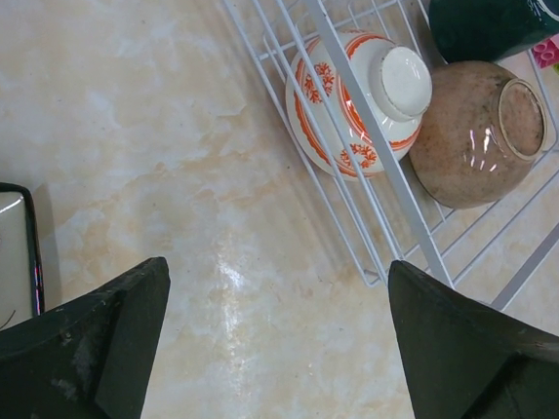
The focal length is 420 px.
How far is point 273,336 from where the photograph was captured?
310 mm

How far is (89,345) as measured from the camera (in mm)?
87

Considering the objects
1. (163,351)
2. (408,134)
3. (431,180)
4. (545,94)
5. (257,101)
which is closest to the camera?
(163,351)

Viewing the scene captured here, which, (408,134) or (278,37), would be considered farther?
(278,37)

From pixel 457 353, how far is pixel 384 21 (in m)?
0.376

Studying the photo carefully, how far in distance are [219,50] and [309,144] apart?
0.098 meters

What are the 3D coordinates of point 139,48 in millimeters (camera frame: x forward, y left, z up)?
(281, 94, 108)

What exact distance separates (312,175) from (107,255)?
0.163 m

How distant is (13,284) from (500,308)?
283 mm

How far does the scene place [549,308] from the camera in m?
0.489

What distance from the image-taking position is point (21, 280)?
220 millimetres

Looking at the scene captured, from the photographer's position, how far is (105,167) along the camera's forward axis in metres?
0.263

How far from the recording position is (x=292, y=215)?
0.328 meters

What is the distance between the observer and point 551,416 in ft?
0.198

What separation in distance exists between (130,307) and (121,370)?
1.6 centimetres

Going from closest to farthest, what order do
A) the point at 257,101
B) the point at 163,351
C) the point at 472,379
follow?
the point at 472,379 < the point at 163,351 < the point at 257,101

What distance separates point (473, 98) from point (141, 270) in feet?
0.962

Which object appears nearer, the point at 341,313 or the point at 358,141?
the point at 358,141

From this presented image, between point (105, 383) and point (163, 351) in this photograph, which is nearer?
point (105, 383)

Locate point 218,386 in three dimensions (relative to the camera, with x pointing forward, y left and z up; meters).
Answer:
(0.286, 0.042, -0.121)

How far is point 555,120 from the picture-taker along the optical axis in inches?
20.49

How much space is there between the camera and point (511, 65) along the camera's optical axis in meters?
0.497

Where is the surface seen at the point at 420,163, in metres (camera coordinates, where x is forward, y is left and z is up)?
(0.347, -0.116, 0.038)
